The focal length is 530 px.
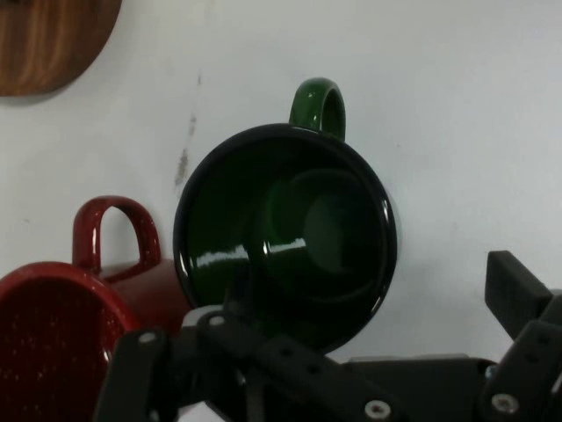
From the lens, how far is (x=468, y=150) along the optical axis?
0.25 m

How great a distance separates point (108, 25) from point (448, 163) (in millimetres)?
205

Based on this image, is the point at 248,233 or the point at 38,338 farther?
the point at 38,338

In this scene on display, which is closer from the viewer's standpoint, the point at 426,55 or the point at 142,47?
the point at 426,55

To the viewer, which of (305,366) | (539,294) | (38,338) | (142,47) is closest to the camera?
(305,366)

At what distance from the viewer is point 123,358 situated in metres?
0.12

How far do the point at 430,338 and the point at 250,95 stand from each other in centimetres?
15.3

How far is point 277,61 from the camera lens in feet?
0.91

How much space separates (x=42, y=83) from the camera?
0.31 meters

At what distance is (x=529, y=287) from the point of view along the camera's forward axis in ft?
0.50

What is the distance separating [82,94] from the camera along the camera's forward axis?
0.32m

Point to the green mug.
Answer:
[285,232]

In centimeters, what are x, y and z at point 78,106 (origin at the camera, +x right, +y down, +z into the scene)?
(-12.1, -6.2, 31.9)

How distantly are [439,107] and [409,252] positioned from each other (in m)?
0.07

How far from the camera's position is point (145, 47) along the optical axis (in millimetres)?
304

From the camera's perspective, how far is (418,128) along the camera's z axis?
0.25 metres

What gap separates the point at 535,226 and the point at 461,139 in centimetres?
5.0

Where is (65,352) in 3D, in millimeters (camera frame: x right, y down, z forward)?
(-115, 76, 285)
